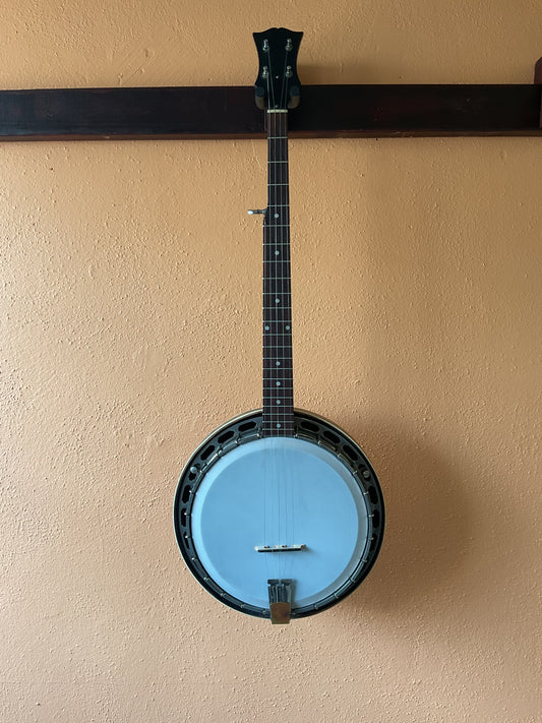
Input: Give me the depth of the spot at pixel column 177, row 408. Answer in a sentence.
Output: From where the picture was taken, the spot at pixel column 177, row 408 is about 1232 millimeters away.
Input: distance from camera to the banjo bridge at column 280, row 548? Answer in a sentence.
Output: The banjo bridge at column 280, row 548 sits 1096 millimeters from the camera.
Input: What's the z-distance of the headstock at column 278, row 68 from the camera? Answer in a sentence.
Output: Measured from the camera, the headstock at column 278, row 68 is 1086 millimeters away.
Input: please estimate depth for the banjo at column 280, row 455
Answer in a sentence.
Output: The depth of the banjo at column 280, row 455 is 1078 millimeters.
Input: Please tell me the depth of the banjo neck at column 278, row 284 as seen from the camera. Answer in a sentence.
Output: In camera coordinates, the banjo neck at column 278, row 284 has a depth of 1092 millimeters.
